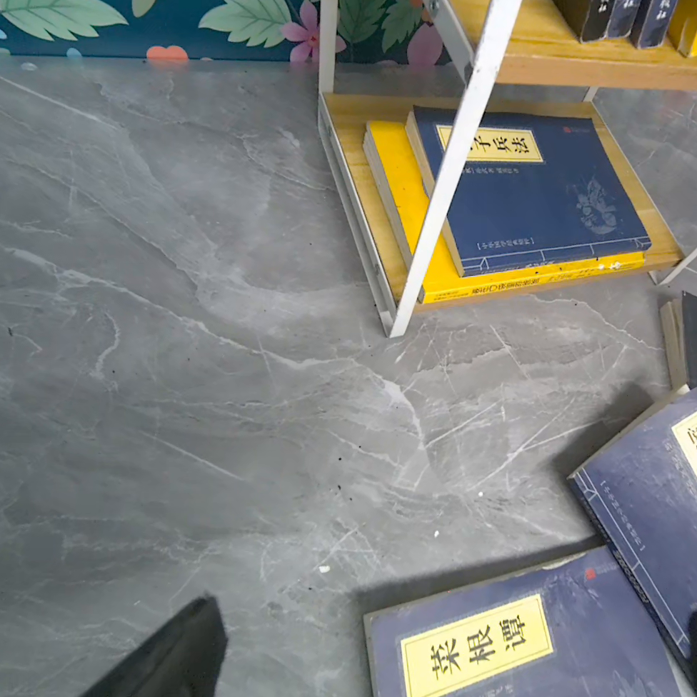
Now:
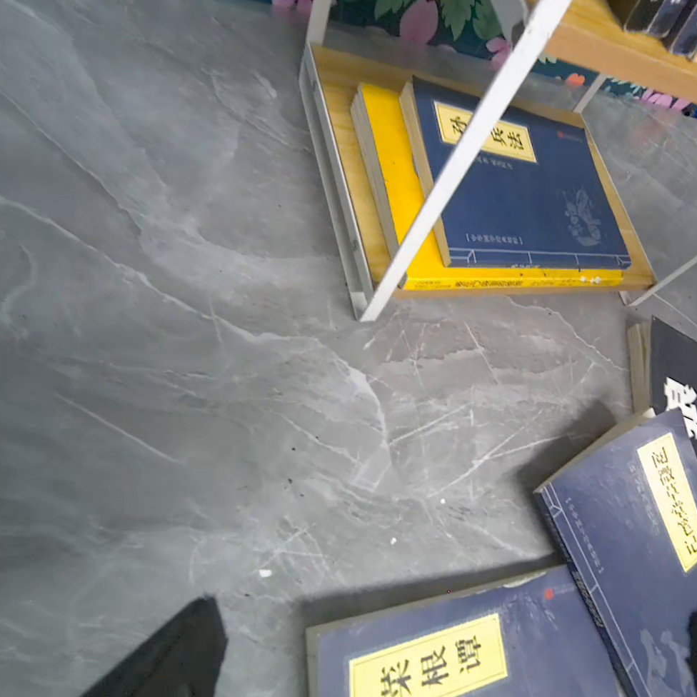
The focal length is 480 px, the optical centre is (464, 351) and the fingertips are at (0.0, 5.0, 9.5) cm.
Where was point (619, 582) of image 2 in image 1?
[663, 558]
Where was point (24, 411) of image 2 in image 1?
[120, 449]
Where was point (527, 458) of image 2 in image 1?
[561, 446]
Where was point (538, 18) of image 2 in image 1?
[481, 58]
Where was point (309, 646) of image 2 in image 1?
[366, 630]
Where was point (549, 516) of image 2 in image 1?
[584, 500]
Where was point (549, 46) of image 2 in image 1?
[501, 76]
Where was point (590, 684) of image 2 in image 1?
[639, 658]
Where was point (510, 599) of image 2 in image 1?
[550, 580]
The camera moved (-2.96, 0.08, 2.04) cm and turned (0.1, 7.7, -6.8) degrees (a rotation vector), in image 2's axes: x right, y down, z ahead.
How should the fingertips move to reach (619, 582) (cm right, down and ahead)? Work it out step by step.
Same point in image 1: (663, 558)
Lens distortion: small
Without the rotation = (663, 558) rotated by (-0.1, -7.7, 6.8) degrees = (567, 568)
Disparity in x = 567 − 619 = -52 px
Pixels from centre = 567 − 464 = 103 px
Depth = (focal length × move right − pixels from centre × move ahead) / disparity = (480 × (-2.96) − 103 × 2.04) / (-52) = (-1420.8 − 210.12) / (-52) = -1630.92 / (-52) = 31.4 cm
Right of the camera ≈ 10.1 cm
Down from the camera ≈ 14.1 cm
Offset = (right, down, depth) − fingertips = (10.1, 14.1, 31.4) − (0.0, 5.0, 9.5) = (10.1, 9.1, 21.9) cm
Is that point where the fingertips would close? no
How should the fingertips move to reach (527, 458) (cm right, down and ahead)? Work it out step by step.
Same point in image 1: (561, 446)
Lens distortion: small
Without the rotation = (561, 446) rotated by (-0.1, -7.7, 6.8) degrees = (484, 452)
Disparity in x = 484 − 527 = -43 px
Pixels from centre = 484 − 464 = 20 px
Depth = (focal length × move right − pixels from centre × move ahead) / disparity = (480 × (-2.96) − 20 × 2.04) / (-43) = (-1420.8 − 40.8) / (-43) = -1461.6 / (-43) = 34.0 cm
Right of the camera ≈ 4.4 cm
Down from the camera ≈ 7.1 cm
Offset = (right, down, depth) − fingertips = (4.4, 7.1, 34.0) − (0.0, 5.0, 9.5) = (4.4, 2.1, 24.5) cm
Is that point where the fingertips would close? no
